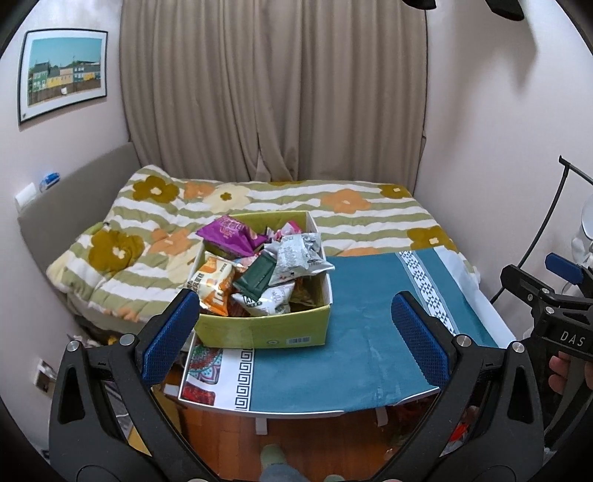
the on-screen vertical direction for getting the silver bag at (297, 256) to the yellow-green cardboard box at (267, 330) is down
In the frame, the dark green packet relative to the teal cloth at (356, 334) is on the left.
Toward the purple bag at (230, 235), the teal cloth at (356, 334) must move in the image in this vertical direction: up.
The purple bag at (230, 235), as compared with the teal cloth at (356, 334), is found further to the left in the image.
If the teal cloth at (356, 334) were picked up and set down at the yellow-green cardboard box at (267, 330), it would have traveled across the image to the left.
